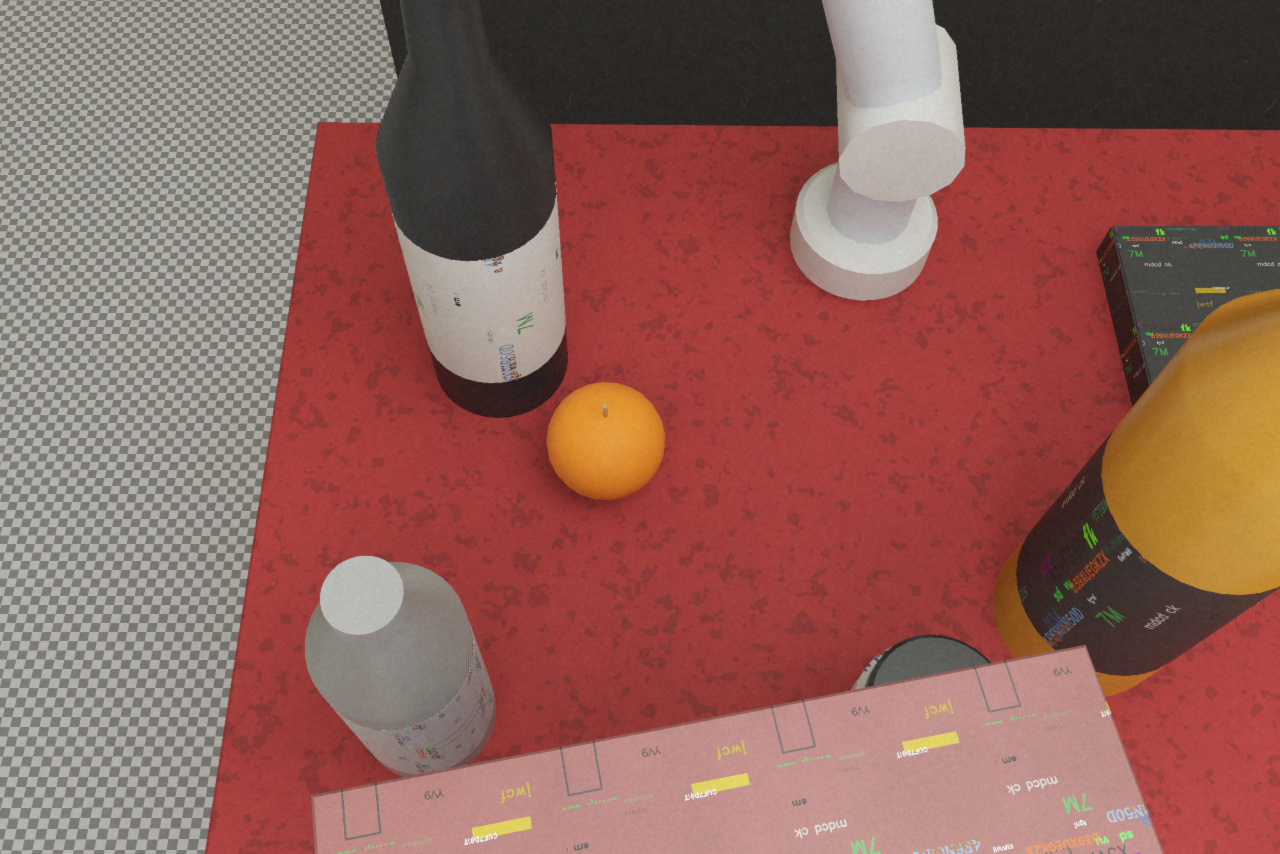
Prompt: I want to know how far the bottle at (401,665) is from the camera. Use centimeters.
Response: Looks like 45.0 centimeters.

Prompt: closest to cam between point (495,656) and point (1195,251)?
Response: The nearer one is point (495,656).

Prompt: Which lies at a shorter distance from the camera: point (1219,278) or point (555,204)?
Response: Point (555,204), by the look of it.

Prompt: please estimate depth for point (414,193)
Use centimeters.
Response: About 49.5 centimeters from the camera.

Prompt: i need the depth for point (474,303)
Use centimeters.
Response: Maybe 55.7 centimeters.

Prompt: For this image, determine the depth of point (636,442). Use centimeters.
Response: Estimated at 59.8 centimeters.

